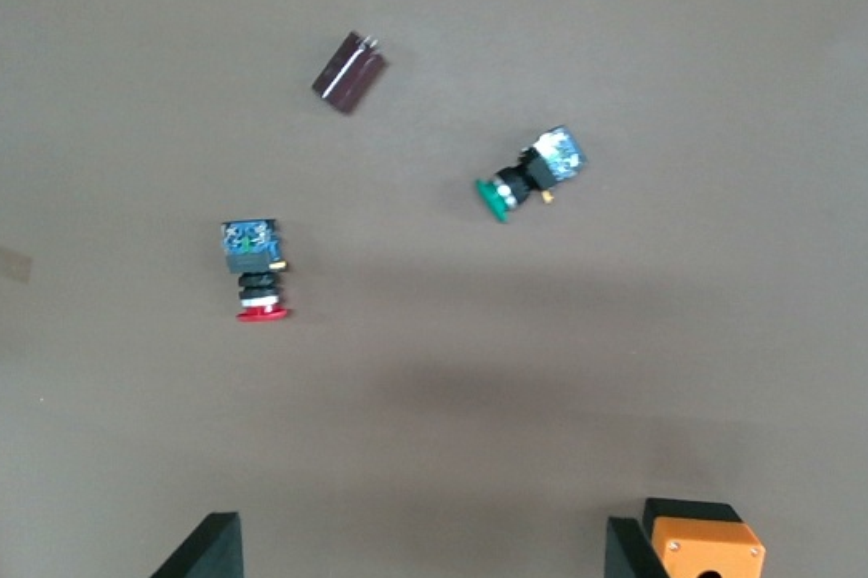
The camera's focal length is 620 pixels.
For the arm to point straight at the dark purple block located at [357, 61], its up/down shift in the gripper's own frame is 0.200 meters up.
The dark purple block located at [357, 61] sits 0.442 meters from the camera.
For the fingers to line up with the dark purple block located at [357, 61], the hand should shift 0.067 meters to the left.
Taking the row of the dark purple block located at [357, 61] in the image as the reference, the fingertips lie below it.
